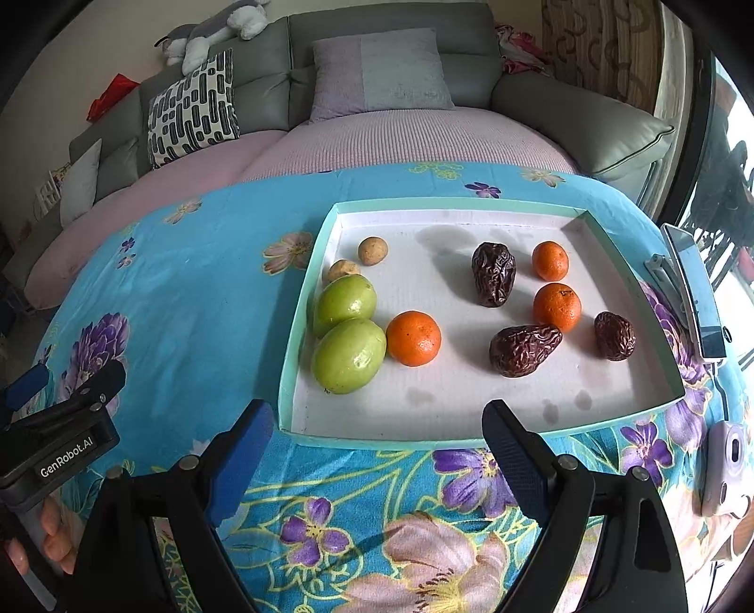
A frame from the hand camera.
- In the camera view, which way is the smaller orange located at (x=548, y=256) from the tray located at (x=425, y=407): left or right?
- Right
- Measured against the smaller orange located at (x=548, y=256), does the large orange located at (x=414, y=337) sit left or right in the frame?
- Left
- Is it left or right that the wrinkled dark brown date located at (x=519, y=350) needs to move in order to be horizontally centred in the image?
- Left
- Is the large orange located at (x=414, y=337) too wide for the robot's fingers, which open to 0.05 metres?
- No
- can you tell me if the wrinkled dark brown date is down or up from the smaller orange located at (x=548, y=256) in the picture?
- Down
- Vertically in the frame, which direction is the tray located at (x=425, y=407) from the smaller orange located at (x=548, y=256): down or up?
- Down
